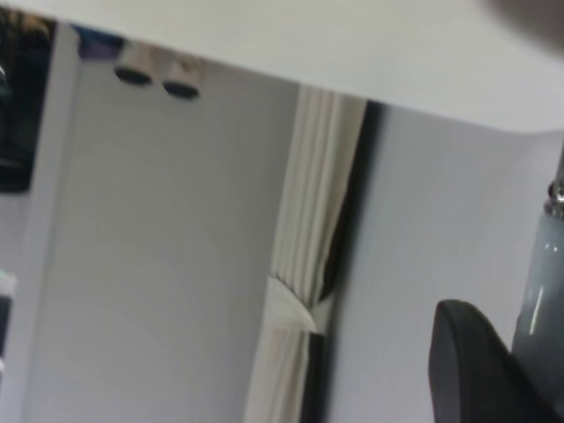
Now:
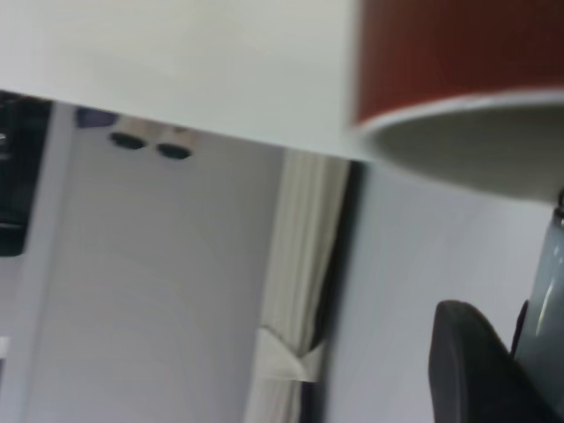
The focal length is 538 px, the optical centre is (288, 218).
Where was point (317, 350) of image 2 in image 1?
[327, 301]
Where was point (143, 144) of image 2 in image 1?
[148, 80]
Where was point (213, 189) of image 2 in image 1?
[223, 133]
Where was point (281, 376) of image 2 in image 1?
[290, 326]
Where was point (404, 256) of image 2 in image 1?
[426, 209]
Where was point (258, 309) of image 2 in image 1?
[266, 258]
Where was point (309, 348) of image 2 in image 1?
[319, 299]
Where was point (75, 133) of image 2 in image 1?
[78, 66]
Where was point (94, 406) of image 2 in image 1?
[100, 348]
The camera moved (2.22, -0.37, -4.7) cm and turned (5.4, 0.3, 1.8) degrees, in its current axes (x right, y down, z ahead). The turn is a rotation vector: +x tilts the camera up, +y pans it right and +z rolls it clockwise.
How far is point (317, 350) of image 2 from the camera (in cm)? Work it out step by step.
Match in image 1: (327, 301)
Lens distortion: small
With the camera's turn undone = (327, 301) rotated by (-5.4, -0.3, -1.8) degrees = (328, 353)
Shift in x = 328 - 317 = 11 px
Pixels from centre = 328 - 288 = 40 px
Depth = (focal length * move right - pixels from centre * move ahead) / shift = (538 * 2.22 - 40 * (-4.7)) / 11 = (1194.36 - (-188)) / 11 = 1382.36 / 11 = 125.7 cm
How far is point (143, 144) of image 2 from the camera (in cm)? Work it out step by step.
Match in image 1: (148, 80)
Lens distortion: small
With the camera's turn undone = (148, 80) rotated by (-5.4, -0.3, -1.8) degrees = (144, 137)
Shift in y = 137 - 144 = -7 px, too small to triangulate
Depth by eye ~ 148.2 cm
